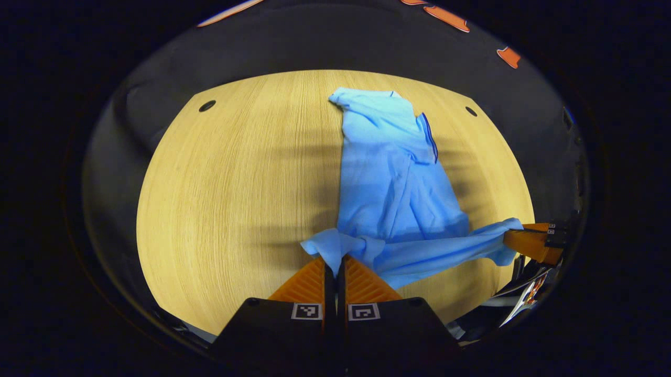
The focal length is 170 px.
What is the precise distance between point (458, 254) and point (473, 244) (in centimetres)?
3.4

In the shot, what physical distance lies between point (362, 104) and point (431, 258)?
0.345m

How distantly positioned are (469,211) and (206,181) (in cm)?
49.7

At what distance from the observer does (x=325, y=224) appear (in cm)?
22.2

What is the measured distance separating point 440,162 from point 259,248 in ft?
1.168

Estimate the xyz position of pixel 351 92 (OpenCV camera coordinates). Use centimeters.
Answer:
(3.8, -27.4, 34.0)

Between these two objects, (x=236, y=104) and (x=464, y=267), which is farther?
(x=236, y=104)

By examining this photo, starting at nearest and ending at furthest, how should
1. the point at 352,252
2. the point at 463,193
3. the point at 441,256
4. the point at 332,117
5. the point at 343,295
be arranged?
1. the point at 343,295
2. the point at 352,252
3. the point at 441,256
4. the point at 463,193
5. the point at 332,117

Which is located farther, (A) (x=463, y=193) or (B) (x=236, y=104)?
(B) (x=236, y=104)

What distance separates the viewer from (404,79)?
0.417 m

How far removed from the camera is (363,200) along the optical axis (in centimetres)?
22.9

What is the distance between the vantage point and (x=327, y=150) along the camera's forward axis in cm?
27.5

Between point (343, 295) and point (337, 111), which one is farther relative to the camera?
point (337, 111)

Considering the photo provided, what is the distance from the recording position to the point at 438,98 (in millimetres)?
388

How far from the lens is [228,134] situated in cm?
29.0

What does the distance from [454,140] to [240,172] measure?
462 millimetres

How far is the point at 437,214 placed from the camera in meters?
0.232

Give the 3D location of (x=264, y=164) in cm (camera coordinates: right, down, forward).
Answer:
(-11.9, -5.3, 26.0)

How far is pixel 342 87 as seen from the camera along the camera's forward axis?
364 mm

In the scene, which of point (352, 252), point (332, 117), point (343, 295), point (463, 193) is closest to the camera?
point (343, 295)

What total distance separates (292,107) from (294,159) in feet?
0.548

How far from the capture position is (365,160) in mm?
257

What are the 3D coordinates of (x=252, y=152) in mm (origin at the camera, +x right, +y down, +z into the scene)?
(-150, -82, 270)
